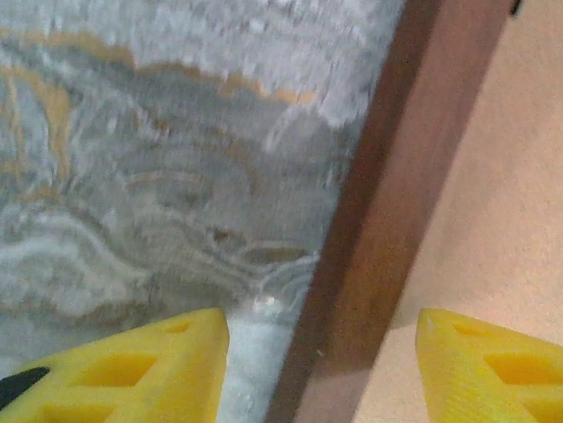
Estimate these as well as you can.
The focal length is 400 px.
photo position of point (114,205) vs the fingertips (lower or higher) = higher
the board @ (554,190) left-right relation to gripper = right
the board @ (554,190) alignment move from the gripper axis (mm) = 64 right / 22 up
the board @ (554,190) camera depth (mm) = 110
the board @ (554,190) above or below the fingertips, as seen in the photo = above
